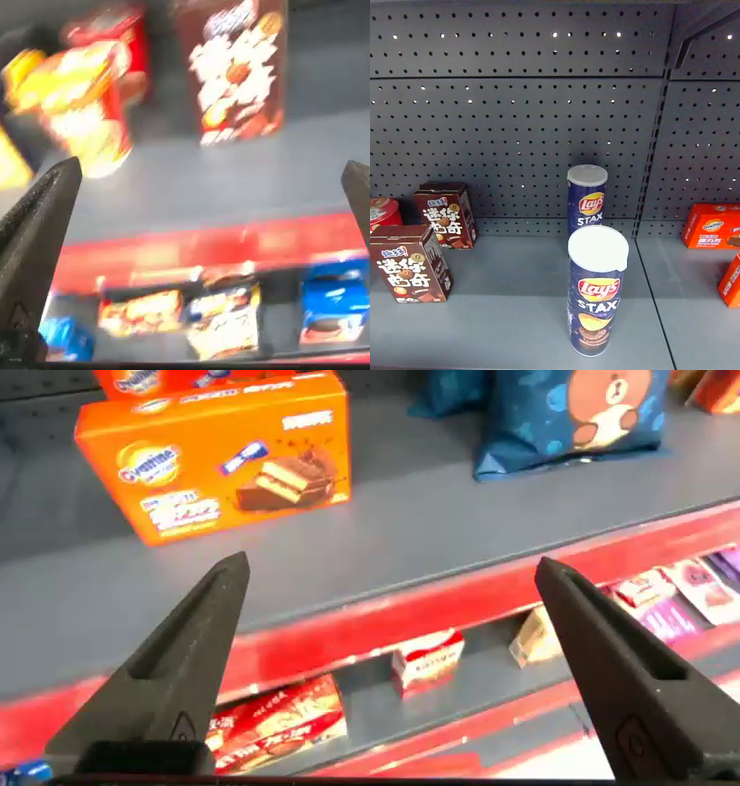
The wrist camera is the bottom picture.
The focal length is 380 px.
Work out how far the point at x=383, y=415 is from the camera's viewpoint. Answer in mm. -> 444
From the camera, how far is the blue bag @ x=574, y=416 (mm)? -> 321
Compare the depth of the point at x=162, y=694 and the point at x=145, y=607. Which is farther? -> point at x=145, y=607
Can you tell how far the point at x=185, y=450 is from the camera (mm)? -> 264
